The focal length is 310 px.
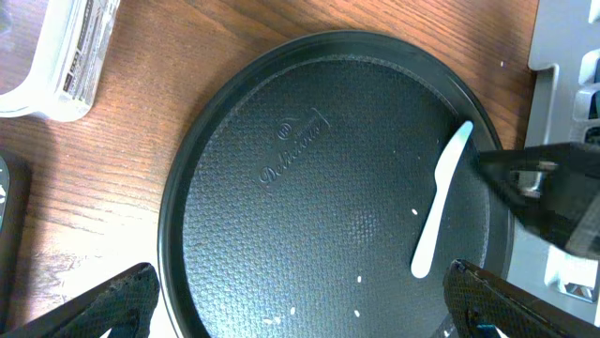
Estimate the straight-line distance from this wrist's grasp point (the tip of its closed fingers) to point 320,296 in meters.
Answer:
0.199

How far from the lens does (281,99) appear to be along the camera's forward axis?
0.874 ft

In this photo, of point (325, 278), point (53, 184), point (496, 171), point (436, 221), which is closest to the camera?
point (53, 184)

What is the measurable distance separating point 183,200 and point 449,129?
0.277 meters

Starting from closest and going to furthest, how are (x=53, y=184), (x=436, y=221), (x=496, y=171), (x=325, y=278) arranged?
(x=53, y=184)
(x=496, y=171)
(x=325, y=278)
(x=436, y=221)

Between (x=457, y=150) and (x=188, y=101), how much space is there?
0.273 meters

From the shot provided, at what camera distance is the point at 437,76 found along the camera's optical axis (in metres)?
0.323

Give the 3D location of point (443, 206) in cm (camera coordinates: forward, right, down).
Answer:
(32.5, 15.2, 3.9)

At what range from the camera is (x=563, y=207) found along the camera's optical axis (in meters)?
0.188

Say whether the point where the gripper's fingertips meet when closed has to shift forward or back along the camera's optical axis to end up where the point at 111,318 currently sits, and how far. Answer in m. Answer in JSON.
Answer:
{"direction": "back", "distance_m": 0.022}

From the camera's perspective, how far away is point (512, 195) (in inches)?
8.87

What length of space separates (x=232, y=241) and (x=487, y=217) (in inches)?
11.16

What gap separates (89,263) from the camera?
0.722ft

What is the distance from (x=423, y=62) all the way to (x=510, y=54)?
0.459ft

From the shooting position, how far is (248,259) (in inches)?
10.06

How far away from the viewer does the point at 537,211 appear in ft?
0.668

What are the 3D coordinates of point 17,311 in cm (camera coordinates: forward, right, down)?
(20.6, -19.4, 9.6)

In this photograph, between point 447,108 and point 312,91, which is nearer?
point 312,91

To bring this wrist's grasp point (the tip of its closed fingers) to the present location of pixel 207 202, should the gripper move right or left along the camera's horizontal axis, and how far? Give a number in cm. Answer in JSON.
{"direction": "left", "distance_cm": 7.5}

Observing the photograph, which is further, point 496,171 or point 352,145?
point 352,145

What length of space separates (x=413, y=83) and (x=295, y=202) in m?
0.174

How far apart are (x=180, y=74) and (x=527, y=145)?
15.41 inches

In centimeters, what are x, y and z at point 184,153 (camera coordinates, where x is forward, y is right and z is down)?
(23.3, -9.1, -1.2)

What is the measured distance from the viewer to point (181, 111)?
0.242 meters

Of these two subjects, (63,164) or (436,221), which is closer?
(63,164)

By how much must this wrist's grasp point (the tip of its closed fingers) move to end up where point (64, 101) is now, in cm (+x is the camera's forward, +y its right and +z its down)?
(7.6, -13.4, -7.2)

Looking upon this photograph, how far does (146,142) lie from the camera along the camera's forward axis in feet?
0.765
